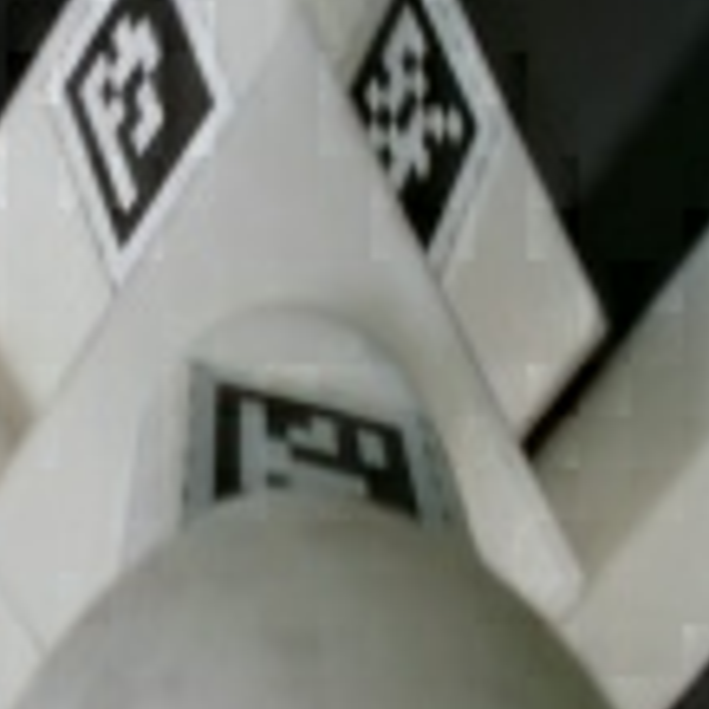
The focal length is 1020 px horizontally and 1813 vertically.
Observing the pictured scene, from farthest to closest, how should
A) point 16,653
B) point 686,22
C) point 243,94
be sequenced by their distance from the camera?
point 686,22 → point 16,653 → point 243,94

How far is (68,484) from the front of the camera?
13.0 centimetres

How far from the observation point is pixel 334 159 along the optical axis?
12.2cm

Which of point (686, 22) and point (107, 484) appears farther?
point (686, 22)

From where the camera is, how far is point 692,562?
0.173 meters

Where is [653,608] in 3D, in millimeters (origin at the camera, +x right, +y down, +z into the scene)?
(48, 23, 174)

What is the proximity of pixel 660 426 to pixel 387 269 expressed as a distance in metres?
0.068

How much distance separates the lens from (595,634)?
0.571 feet

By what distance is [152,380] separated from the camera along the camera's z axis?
0.127 meters

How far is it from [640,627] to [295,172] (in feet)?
0.275

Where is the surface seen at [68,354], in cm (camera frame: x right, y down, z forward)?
(-4.9, 0.0, 17.3)

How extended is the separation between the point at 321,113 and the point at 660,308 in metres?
0.088

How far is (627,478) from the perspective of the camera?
0.576 ft

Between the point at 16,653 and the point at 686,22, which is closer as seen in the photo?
the point at 16,653

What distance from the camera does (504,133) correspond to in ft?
0.580

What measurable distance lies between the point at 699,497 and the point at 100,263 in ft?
0.326

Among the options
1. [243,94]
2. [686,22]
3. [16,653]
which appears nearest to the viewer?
[243,94]

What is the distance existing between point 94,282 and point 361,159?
0.218 feet

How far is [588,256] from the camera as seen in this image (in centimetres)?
19.6

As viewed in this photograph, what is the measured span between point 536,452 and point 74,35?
9.2 cm

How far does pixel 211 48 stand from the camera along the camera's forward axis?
16.2 cm

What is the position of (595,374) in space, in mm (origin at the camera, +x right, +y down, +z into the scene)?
(43, 2, 193)

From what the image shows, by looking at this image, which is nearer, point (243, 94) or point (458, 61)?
point (243, 94)
